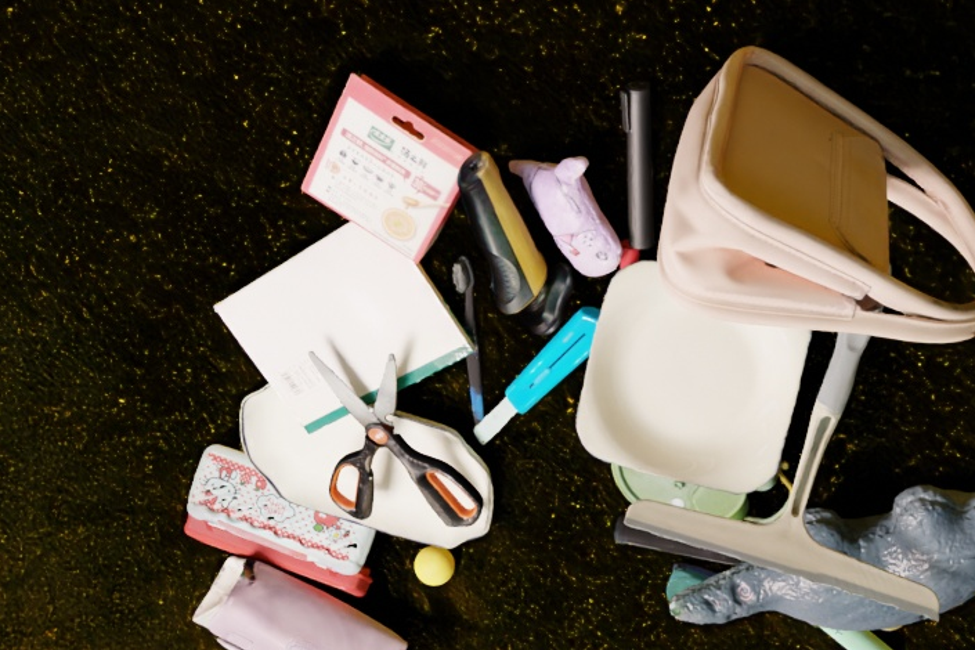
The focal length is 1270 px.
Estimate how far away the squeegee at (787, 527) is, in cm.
95.5
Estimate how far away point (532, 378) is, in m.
1.09
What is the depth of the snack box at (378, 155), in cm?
99.4
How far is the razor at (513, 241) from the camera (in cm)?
97.9
